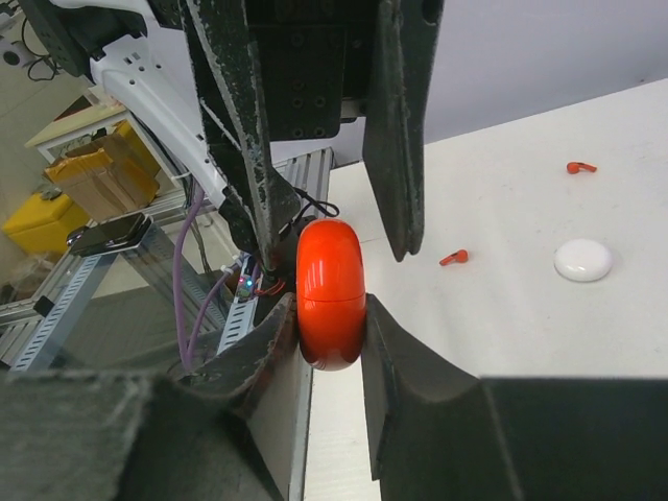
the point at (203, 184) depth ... 0.453 m
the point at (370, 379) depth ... 0.107 m
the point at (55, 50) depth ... 0.411 m
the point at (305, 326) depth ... 0.118 m
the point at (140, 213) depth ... 0.796 m
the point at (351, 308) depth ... 0.117 m
